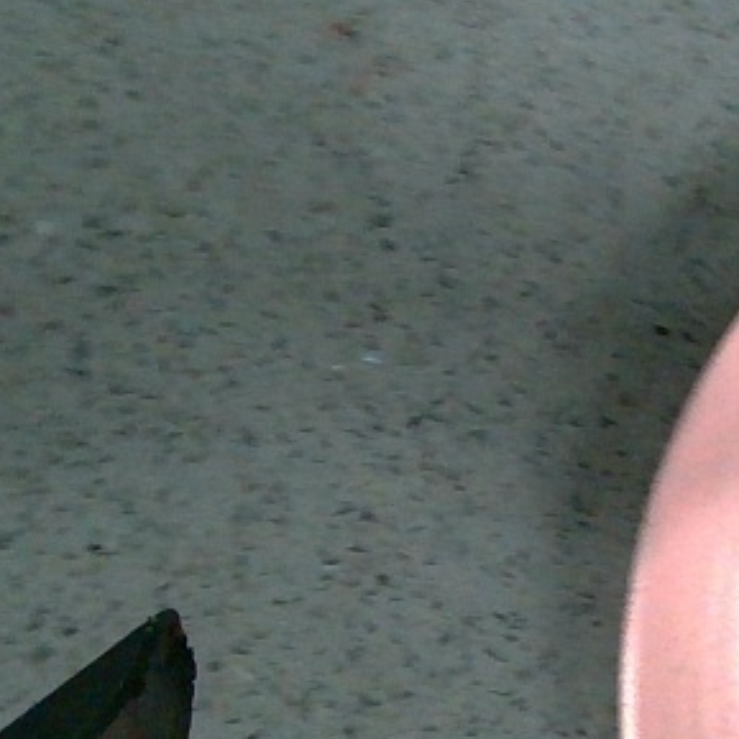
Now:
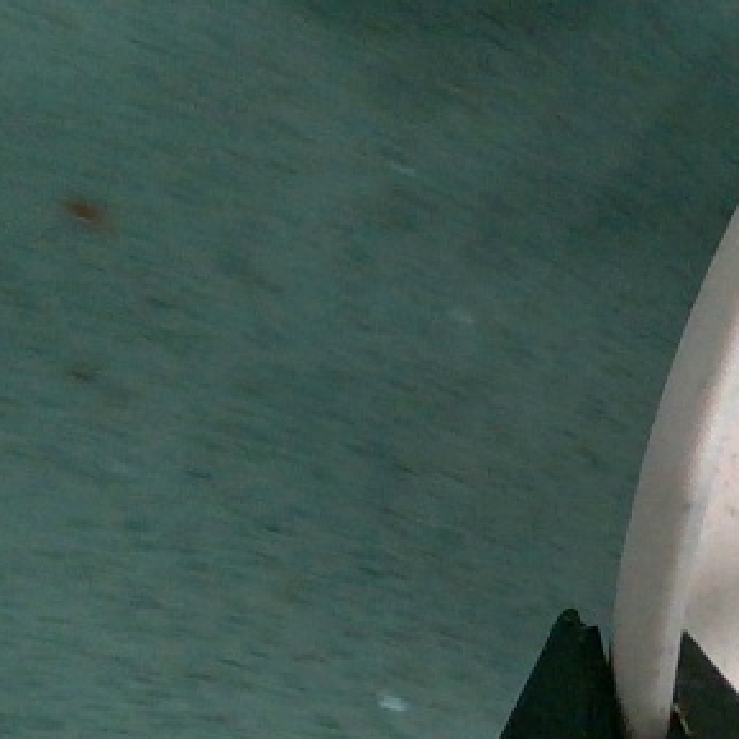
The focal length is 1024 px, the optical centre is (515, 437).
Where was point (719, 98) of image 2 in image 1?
out of view
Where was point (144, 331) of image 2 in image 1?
out of view
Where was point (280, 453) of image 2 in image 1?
[568, 164]
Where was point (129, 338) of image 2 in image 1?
out of view
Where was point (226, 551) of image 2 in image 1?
[486, 269]
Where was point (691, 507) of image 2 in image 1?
moved
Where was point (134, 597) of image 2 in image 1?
[368, 303]
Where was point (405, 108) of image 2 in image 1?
out of view
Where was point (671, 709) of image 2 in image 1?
on the gripper
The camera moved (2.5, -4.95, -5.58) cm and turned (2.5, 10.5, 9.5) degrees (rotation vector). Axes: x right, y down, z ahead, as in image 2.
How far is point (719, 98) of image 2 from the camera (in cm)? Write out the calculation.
Same point in image 1: out of view, so can't triangulate
Depth ≈ 31.7 cm
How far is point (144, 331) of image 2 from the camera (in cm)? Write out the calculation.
Same point in image 1: out of view, so can't triangulate
Depth ≈ 26.5 cm
